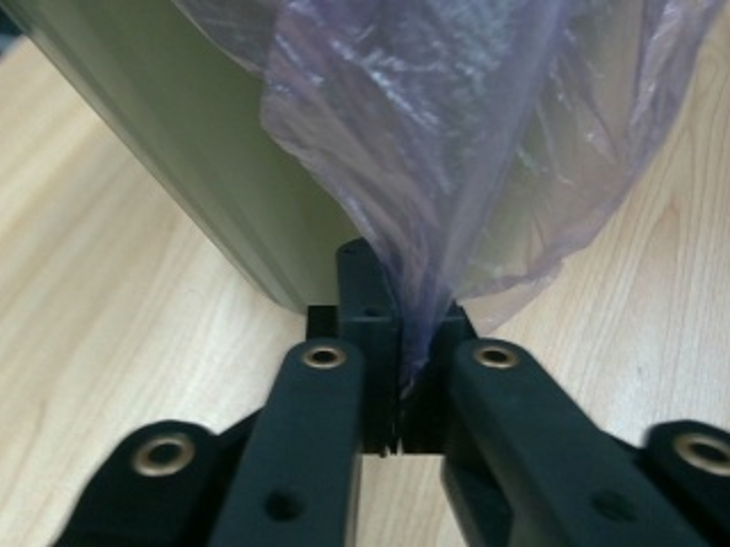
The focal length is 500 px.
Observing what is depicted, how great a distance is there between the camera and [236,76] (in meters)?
0.106

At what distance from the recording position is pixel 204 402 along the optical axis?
21.0 cm

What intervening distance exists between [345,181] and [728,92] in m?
0.268

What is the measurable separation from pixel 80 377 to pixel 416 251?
20.3cm

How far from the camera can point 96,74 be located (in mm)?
112

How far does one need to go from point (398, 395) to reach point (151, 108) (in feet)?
0.292

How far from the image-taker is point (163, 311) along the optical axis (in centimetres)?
23.7

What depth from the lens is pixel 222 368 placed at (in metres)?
0.217

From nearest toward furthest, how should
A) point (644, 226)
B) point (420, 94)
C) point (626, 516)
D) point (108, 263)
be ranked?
point (626, 516) < point (420, 94) < point (644, 226) < point (108, 263)

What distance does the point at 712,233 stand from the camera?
8.72 inches

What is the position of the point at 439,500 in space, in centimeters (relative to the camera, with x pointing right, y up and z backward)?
(2.7, -8.2, -18.0)

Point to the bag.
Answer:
[450,172]

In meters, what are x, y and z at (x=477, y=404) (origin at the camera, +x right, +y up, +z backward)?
(0.015, -0.018, -0.068)

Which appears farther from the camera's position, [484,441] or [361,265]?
[361,265]

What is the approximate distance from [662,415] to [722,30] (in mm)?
229

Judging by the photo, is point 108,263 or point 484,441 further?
point 108,263

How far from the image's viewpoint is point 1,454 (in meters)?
0.210

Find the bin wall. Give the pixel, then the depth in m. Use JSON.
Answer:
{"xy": [201, 149], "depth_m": 0.127}

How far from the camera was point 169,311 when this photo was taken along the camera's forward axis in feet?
0.777
